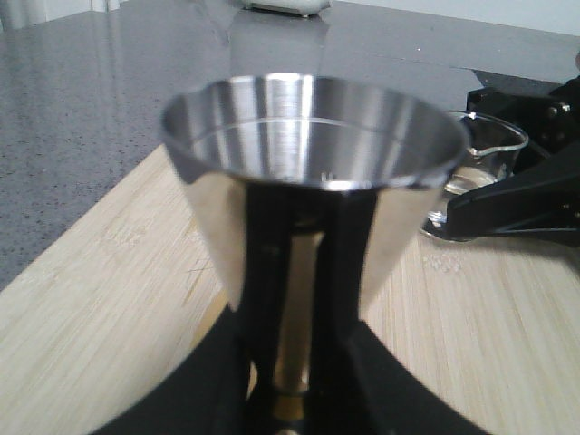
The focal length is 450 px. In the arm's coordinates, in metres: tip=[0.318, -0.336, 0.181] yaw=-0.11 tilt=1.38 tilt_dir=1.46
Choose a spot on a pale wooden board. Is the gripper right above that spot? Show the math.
Pale wooden board: pixel (107, 312)
Spot straight below the gripper: (288, 326)
Error right in the image ≈ -0.069 m
Error up in the image ≈ 0.048 m
Image right, in the arm's axes = (cos(yaw), sin(yaw)) = (cos(-0.11), sin(-0.11)) = (0.994, -0.110)
Image up, in the arm's axes = (-sin(yaw), cos(yaw)) = (0.110, 0.994)
Move = error right × image right + error up × image up = -0.069 × (0.994, -0.110) + 0.048 × (0.110, 0.994) = (-0.063, 0.055) m
New position = tip + move = (0.318, -0.336) + (-0.063, 0.055) = (0.255, -0.281) m
Distance to move = √((-0.063)² + 0.055²) = 0.084 m
Lined up (within 0.02 m)? 0.084 ≥ 0.02, so no
